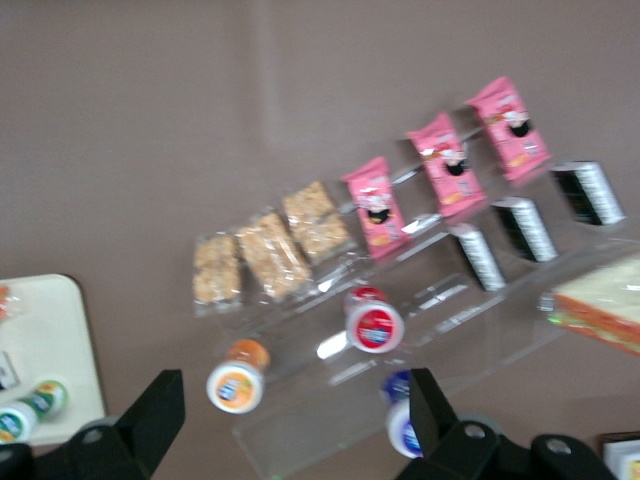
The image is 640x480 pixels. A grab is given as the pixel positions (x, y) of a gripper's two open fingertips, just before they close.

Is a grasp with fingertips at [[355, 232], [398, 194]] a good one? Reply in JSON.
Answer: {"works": true}

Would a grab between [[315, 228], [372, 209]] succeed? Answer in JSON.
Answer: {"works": false, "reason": "finger_hits_object"}

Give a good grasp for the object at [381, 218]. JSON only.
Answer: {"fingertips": [[352, 221], [400, 204]]}

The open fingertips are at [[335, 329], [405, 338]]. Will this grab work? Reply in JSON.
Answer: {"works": true}

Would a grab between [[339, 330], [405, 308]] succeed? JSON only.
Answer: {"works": true}

